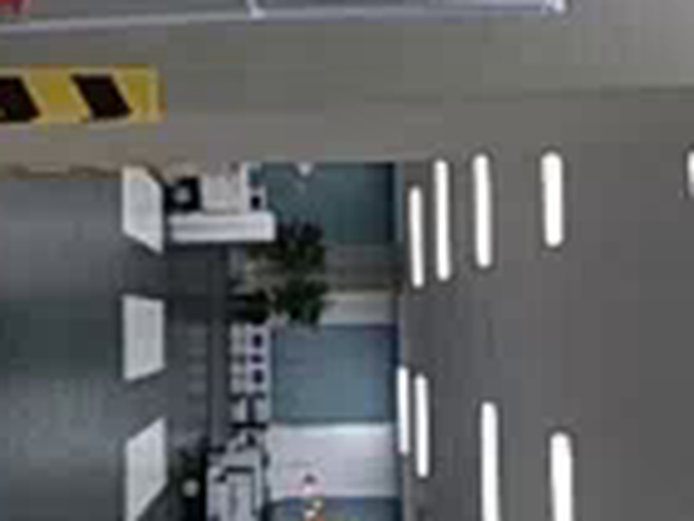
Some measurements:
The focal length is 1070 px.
**Question:** Would you say the spot at x=297, y=484 sits under 20 meters away from the camera?
**Answer:** Yep

**Question:** Using depth, how far is the spot at x=297, y=484 from the spot at x=51, y=385? Answer in m.
**Answer:** ~5.31 meters

**Question:** Along the viewing direction, how far away is the spot at x=342, y=218? Answer in m.
**Answer:** ~9.91 meters

**Question:** camera to the spot at x=278, y=459 longer than camera to the spot at x=86, y=238?
**Answer:** Yep

